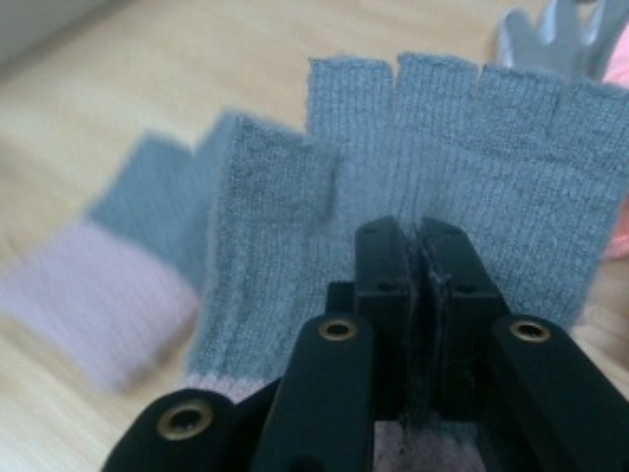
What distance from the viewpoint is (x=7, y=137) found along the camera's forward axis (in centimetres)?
29.3

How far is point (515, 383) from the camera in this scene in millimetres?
59

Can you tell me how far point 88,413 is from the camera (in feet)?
0.632

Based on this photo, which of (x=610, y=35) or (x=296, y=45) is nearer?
(x=610, y=35)

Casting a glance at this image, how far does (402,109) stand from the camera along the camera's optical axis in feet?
0.377

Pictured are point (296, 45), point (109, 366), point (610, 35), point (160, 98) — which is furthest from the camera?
point (296, 45)

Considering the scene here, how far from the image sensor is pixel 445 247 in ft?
0.290

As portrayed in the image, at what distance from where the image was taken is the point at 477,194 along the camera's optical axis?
0.106 meters

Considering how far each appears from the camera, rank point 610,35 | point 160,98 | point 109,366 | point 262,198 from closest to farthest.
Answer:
point 262,198 → point 109,366 → point 610,35 → point 160,98

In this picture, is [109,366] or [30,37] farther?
[30,37]

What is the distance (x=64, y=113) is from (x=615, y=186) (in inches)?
12.12

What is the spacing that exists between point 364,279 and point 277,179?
35 mm

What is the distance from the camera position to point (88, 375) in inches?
7.31

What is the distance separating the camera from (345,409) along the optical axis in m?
0.054

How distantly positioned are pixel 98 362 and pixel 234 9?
282 mm

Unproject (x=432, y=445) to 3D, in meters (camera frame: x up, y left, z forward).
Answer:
(-0.039, -0.022, 0.083)

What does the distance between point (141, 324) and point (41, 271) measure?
55 millimetres

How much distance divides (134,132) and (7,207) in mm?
77

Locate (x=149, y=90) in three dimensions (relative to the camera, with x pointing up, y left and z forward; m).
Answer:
(0.094, 0.105, 0.309)

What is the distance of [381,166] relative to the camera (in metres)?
0.112

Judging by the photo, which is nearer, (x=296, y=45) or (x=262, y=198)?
(x=262, y=198)

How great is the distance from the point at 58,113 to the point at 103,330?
17.5 centimetres

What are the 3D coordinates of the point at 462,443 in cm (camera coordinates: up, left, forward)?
(-3.8, -2.7, 8.2)
